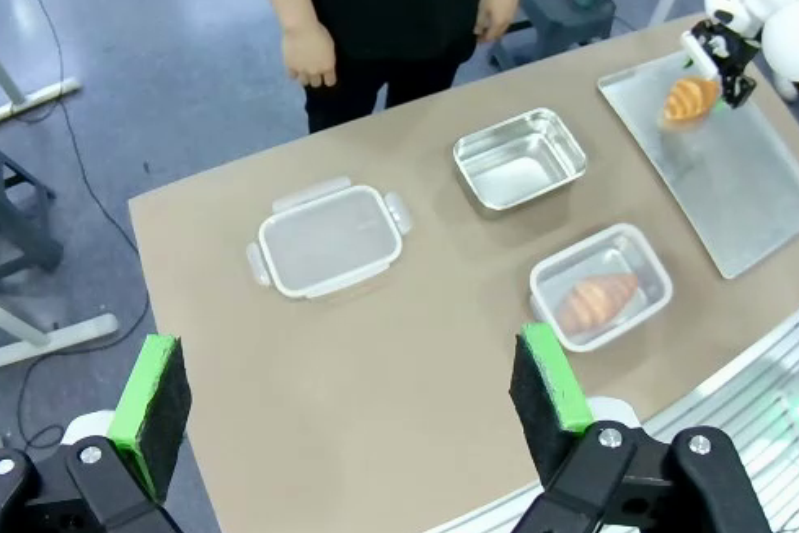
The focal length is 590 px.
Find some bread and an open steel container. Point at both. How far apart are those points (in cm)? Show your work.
Bread: at (687, 100), depth: about 90.2 cm
Open steel container: at (519, 158), depth: about 90.1 cm
Offset across the image: about 33.4 cm
Depth offset = 90.2 - 90.1 = 0.1 cm
Straight-line distance = sqrt(offset across the image^2 + depth offset^2) = sqrt(33.4^2 + 0.1^2) = 33.4 cm
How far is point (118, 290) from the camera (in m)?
1.734
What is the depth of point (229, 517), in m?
0.653
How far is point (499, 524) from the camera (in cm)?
69.6
